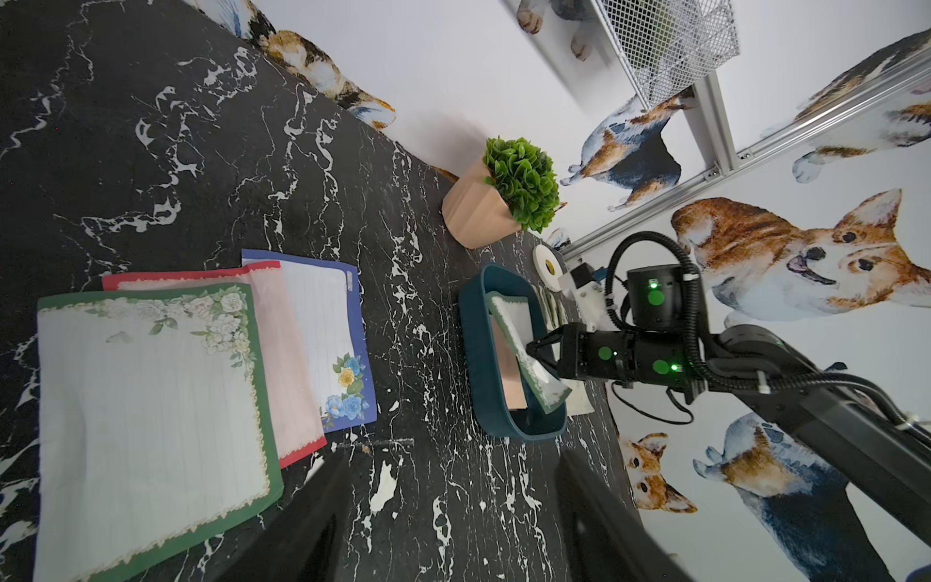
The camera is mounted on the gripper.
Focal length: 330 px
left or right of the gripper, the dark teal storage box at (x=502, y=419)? To center on the dark teal storage box at (x=502, y=419), the arm must translate right.
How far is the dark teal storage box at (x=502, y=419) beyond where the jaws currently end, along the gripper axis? Counting only the direction the gripper points, the dark teal storage box at (x=502, y=419) is ahead of the jaw tips by 22.6 centimetres.
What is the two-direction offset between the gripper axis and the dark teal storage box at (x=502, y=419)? The sideways and vertical offset from the gripper's axis to the dark teal storage box at (x=502, y=419) is 5.8 centimetres to the right and 23.2 centimetres down.
